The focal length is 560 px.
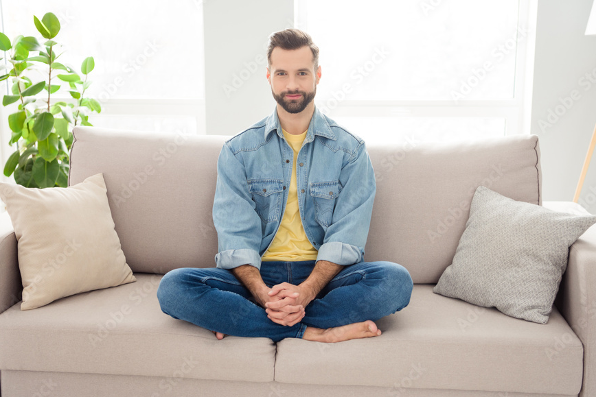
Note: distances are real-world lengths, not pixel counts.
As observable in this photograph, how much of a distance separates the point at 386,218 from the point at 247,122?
1.41 meters

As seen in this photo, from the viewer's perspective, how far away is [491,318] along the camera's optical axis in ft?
5.53

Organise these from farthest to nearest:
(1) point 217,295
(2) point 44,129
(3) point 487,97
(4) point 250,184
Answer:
(3) point 487,97 > (2) point 44,129 > (4) point 250,184 > (1) point 217,295

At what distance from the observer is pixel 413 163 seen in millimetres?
2029

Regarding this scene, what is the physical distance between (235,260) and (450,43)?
6.64 feet

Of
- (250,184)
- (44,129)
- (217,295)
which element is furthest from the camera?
(44,129)

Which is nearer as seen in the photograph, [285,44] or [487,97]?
[285,44]

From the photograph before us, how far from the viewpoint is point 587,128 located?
2979 millimetres

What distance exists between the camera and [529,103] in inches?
118

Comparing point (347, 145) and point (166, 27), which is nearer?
point (347, 145)

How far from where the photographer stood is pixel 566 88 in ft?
9.67

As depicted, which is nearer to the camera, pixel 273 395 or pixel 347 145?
pixel 273 395

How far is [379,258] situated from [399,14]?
171cm

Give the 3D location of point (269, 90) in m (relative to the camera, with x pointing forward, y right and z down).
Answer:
(3.13, -0.16, -0.60)

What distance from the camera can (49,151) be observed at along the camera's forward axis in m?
2.74

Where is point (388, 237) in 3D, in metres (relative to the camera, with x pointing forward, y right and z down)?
(1.99, 0.32, 0.14)

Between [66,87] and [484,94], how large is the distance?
2.45 metres

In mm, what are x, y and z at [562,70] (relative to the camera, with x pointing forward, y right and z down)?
(2935, 1397, -678)

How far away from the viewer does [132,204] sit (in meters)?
2.04

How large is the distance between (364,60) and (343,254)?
174 centimetres

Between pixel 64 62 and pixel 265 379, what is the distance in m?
2.56

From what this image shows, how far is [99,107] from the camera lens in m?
3.01

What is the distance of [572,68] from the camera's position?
2925 mm
